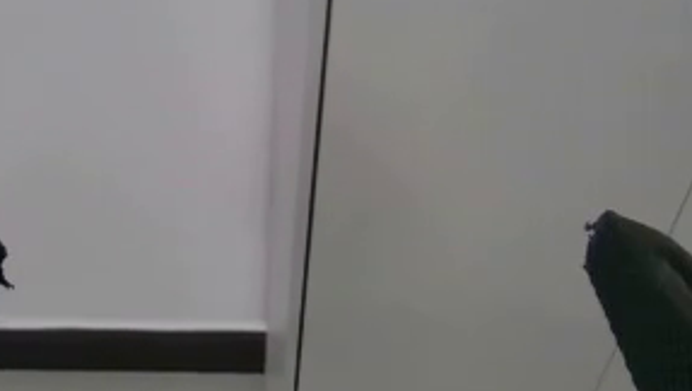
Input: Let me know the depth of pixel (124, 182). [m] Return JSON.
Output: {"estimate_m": 0.743}
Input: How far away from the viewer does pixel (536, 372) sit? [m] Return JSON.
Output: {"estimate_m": 0.596}
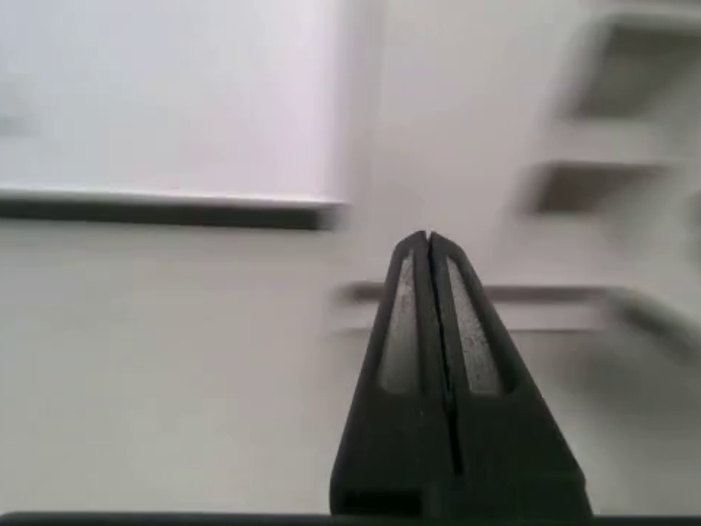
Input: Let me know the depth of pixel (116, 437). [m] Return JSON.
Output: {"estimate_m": 0.672}
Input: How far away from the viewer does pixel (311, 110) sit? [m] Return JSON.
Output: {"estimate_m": 0.772}
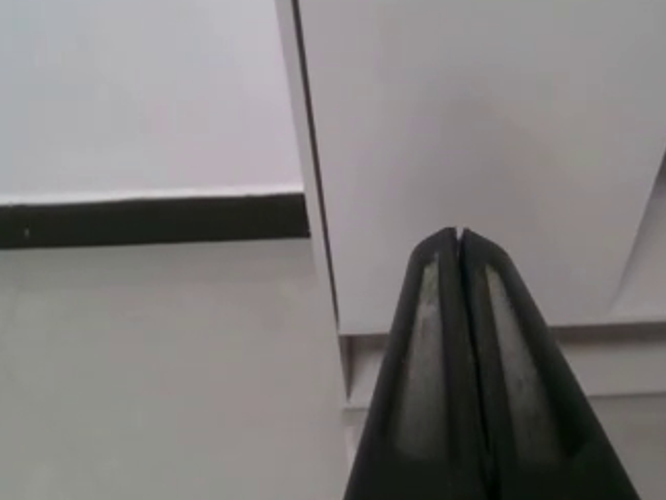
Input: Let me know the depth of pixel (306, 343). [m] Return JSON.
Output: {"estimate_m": 0.694}
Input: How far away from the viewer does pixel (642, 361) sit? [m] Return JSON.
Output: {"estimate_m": 0.633}
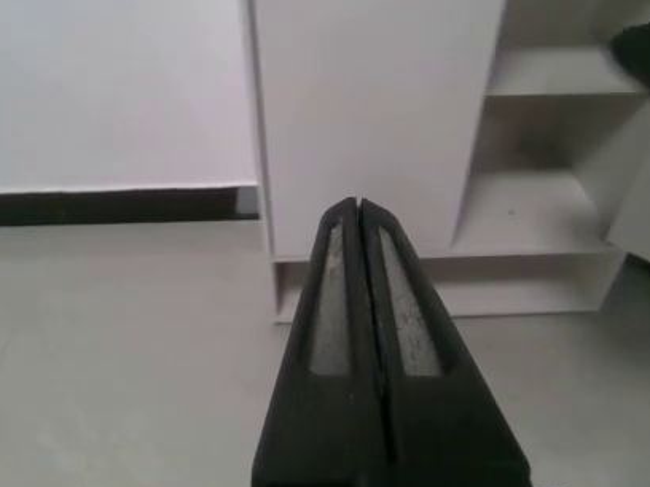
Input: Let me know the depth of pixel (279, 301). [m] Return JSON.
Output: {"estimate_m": 0.723}
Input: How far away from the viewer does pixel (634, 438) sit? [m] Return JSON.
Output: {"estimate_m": 0.632}
